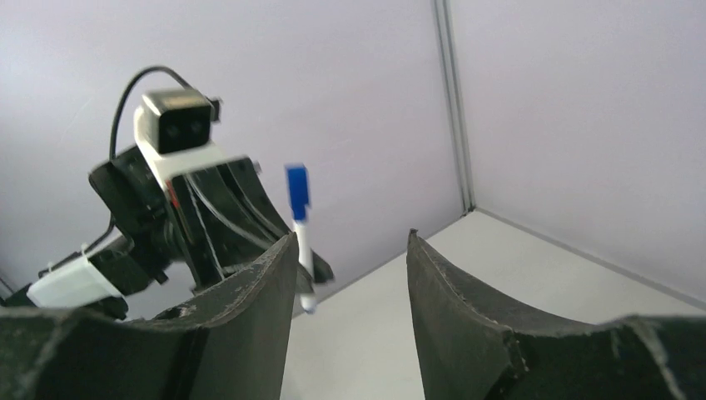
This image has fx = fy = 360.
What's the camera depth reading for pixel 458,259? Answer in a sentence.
The estimated depth of pixel 458,259 from the camera is 893 millimeters.
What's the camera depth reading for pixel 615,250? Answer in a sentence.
The estimated depth of pixel 615,250 from the camera is 743 millimeters.
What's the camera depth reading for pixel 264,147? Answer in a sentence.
The estimated depth of pixel 264,147 from the camera is 768 millimeters.
